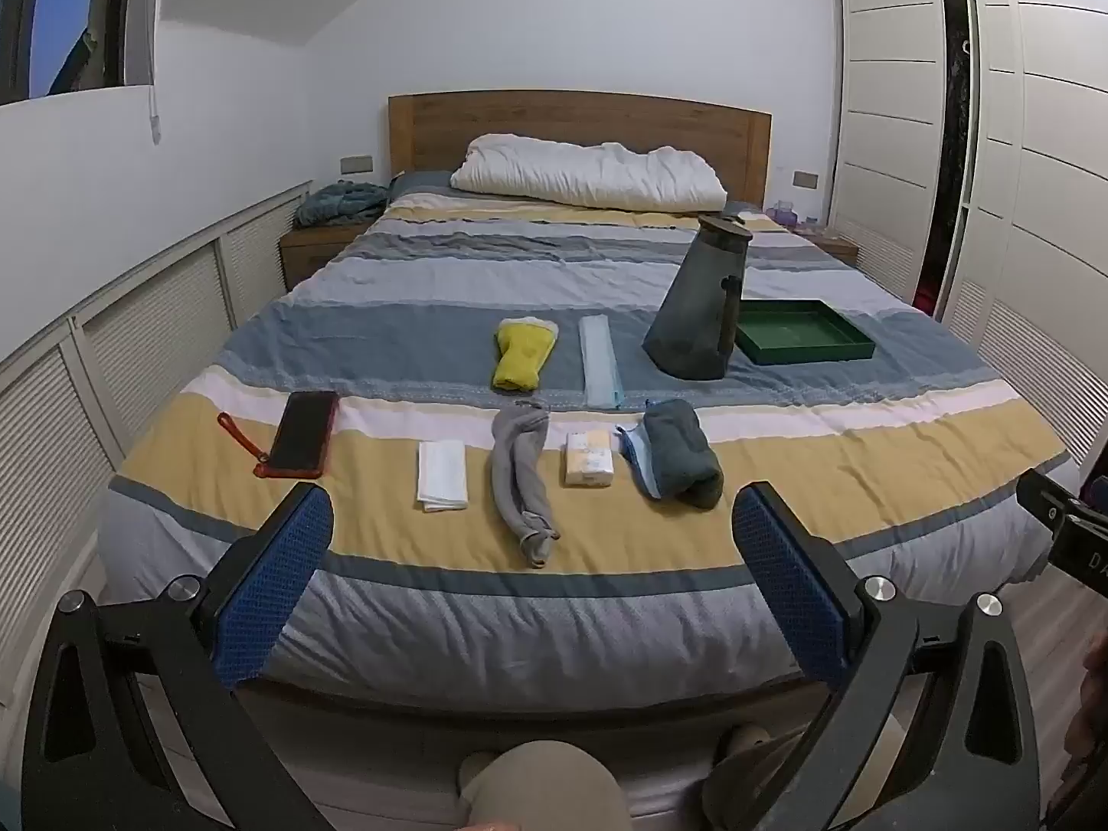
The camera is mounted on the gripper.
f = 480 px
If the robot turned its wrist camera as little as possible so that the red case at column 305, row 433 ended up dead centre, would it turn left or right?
Left
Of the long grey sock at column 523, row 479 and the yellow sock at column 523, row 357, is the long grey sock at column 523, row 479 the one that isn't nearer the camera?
No
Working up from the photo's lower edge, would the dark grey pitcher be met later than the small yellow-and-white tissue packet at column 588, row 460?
Yes
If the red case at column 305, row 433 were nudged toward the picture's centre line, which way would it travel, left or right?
Right
